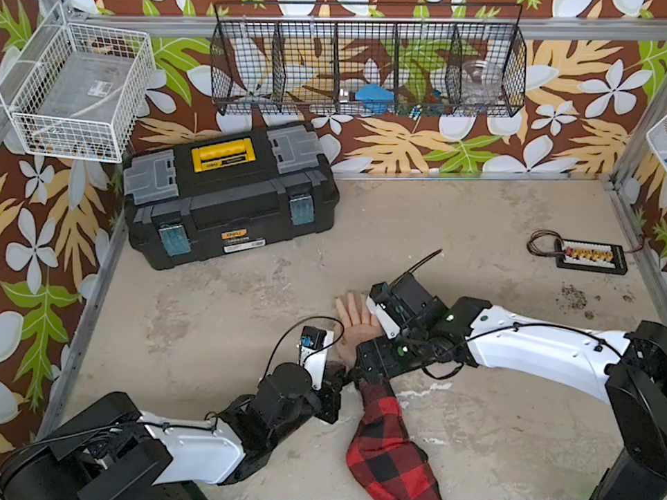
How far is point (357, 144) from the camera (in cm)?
119.7
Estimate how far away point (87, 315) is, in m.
1.051
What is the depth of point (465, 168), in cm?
126.7
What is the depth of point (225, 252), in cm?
106.9
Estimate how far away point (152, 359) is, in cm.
94.2
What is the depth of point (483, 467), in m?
0.827
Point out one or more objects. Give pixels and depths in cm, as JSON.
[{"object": "small black electronic board", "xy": [580, 254], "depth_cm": 106.8}, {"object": "black toolbox", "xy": [208, 194], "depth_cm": 96.6}]
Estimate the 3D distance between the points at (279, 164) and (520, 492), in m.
0.713
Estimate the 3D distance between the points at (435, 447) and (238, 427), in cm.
35.2
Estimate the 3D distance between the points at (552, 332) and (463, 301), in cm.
13.6
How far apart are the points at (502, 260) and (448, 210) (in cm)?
17.0
